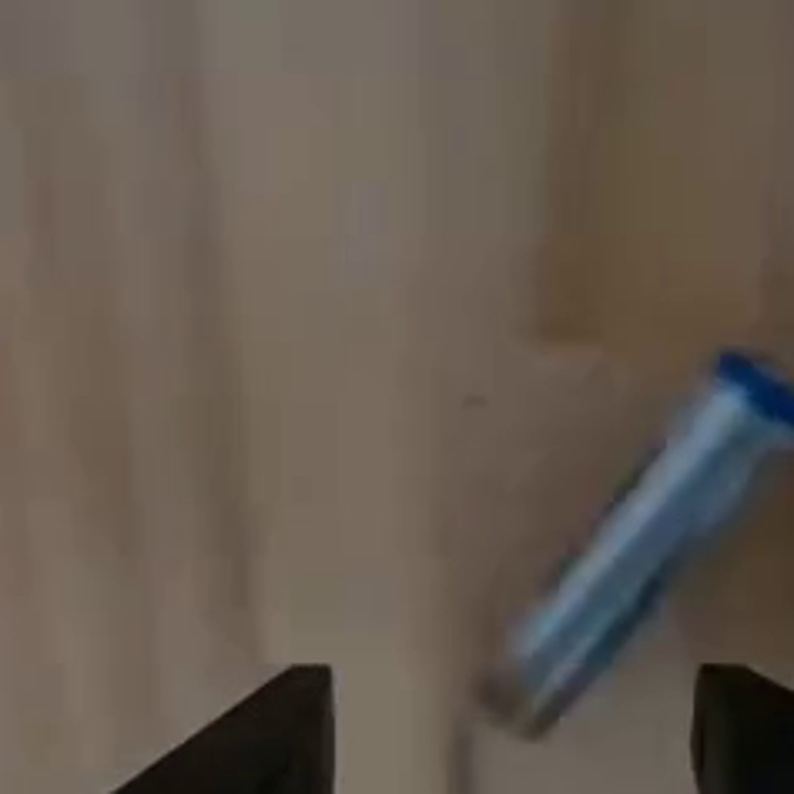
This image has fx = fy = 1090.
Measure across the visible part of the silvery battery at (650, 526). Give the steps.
Actual size ≈ 4.5 cm
Edges: (491, 710), (781, 376)
Size in the image = √((781 − 491)² + (710 − 376)²) = 442 px
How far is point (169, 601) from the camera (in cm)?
11.9
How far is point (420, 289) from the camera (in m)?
0.102
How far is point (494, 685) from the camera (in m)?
0.114
